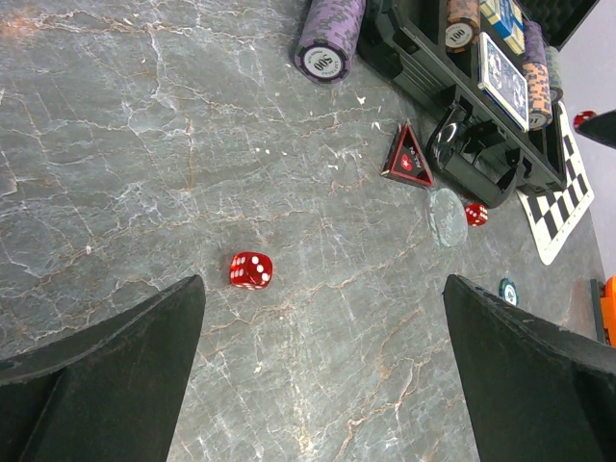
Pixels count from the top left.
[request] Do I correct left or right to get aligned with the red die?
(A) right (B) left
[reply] B
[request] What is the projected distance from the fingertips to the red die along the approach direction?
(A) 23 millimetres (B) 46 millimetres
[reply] B
